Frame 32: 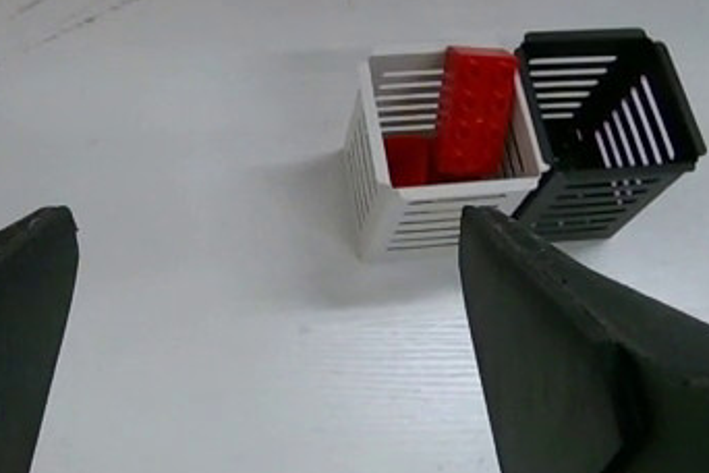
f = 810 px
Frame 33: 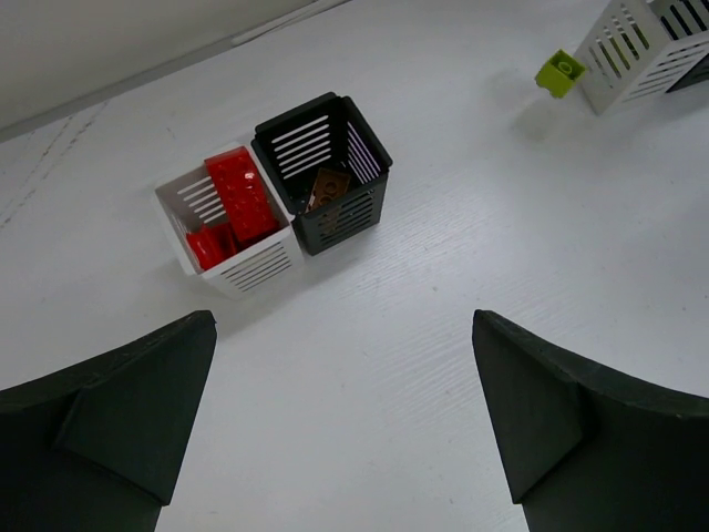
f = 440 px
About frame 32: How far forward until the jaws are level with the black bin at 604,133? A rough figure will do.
0.23 meters
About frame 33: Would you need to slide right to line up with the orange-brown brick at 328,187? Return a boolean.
False
